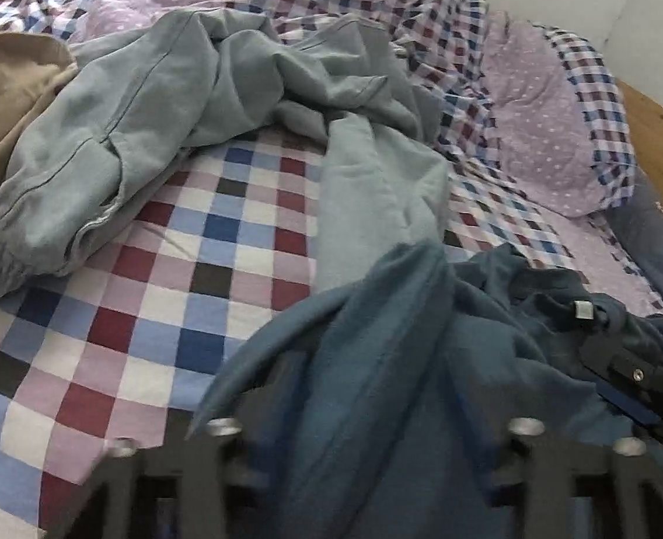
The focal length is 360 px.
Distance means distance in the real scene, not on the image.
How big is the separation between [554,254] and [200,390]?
17.69 inches

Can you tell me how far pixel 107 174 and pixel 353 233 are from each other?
167 mm

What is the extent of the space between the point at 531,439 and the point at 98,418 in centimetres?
15.9

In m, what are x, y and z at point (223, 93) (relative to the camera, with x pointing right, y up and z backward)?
(-0.100, 0.156, -0.286)

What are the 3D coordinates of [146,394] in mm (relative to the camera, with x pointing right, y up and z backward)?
(-86, -57, -143)

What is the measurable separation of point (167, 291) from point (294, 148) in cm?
20.8

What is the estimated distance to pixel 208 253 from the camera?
0.723 feet

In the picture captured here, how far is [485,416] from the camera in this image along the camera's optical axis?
75 mm

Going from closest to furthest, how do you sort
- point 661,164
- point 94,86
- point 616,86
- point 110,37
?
point 94,86 → point 110,37 → point 616,86 → point 661,164

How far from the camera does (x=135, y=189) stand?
0.657 ft

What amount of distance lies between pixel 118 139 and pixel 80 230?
0.092m

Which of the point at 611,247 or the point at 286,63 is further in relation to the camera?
the point at 611,247

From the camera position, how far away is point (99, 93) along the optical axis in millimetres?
214

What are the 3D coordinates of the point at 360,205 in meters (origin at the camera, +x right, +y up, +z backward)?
(0.021, 0.047, -0.260)

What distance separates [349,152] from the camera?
0.324 metres

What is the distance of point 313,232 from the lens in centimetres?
26.9

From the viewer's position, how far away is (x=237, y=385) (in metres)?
0.103

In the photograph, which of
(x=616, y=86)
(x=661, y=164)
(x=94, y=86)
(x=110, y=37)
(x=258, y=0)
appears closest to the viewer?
(x=94, y=86)

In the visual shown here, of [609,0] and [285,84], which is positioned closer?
[285,84]

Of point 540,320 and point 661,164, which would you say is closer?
point 540,320

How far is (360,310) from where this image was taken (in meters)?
0.123

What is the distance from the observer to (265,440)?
75mm

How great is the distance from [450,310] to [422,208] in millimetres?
141
